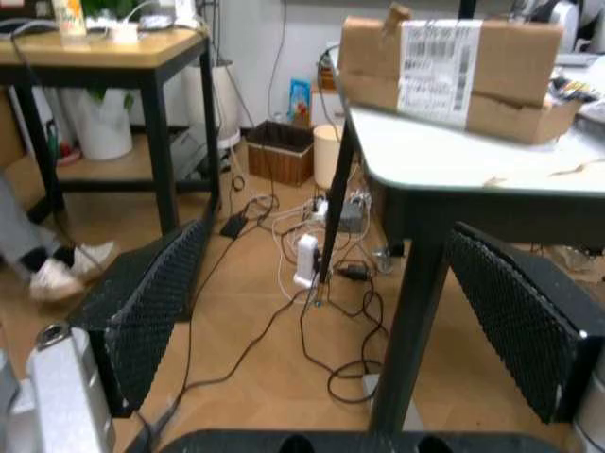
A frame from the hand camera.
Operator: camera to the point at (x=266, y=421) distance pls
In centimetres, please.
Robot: 91.5 cm
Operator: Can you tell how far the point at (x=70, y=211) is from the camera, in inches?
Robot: 66.3 in
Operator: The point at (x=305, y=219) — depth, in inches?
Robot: 68.8 in
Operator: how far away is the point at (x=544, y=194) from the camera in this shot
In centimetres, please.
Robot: 23.9 cm
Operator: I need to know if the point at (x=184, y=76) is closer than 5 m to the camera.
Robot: yes
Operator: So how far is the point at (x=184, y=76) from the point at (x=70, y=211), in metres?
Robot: 0.971 m
